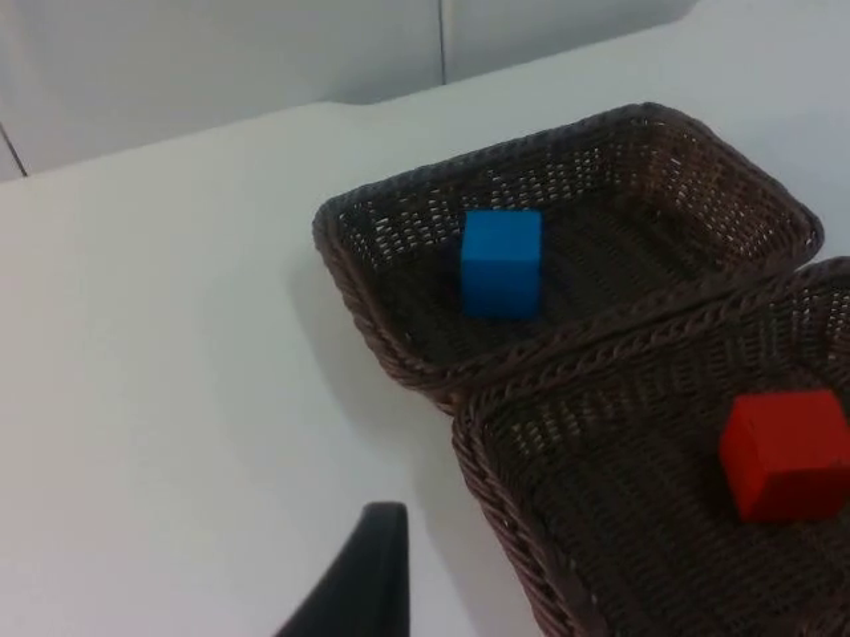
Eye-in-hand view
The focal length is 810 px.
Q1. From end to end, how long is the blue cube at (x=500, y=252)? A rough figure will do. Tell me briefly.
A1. Estimated 7 cm.

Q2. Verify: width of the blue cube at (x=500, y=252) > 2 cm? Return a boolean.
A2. True

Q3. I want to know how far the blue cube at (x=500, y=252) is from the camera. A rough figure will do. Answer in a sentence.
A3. It's about 51 cm away.

